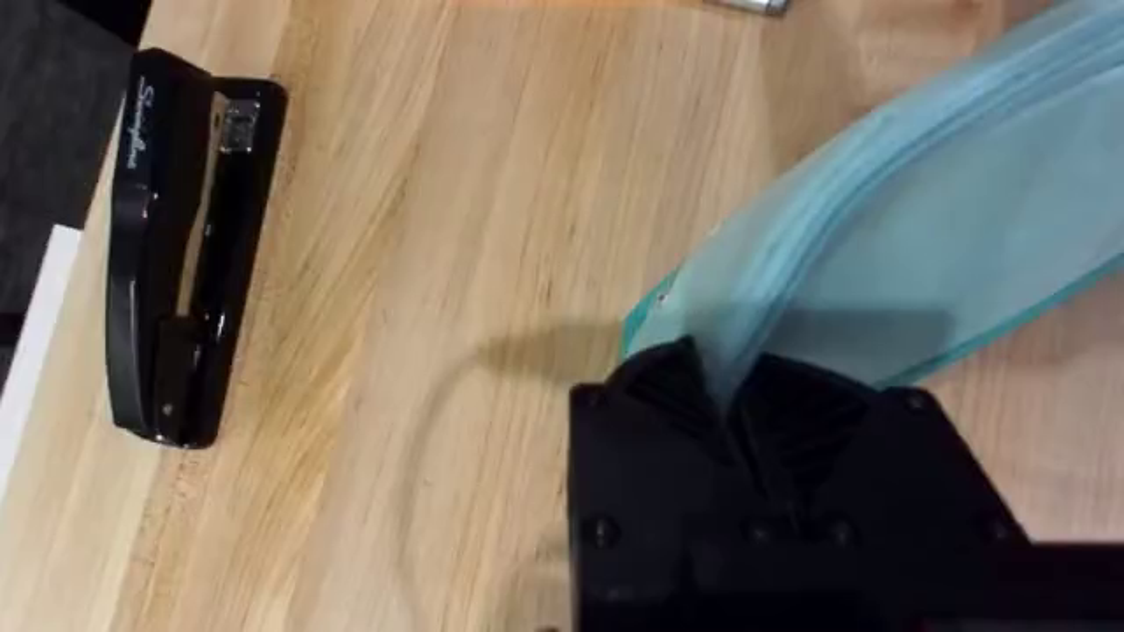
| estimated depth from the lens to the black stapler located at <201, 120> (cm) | 28.9 |
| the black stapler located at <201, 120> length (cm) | 16.6 |
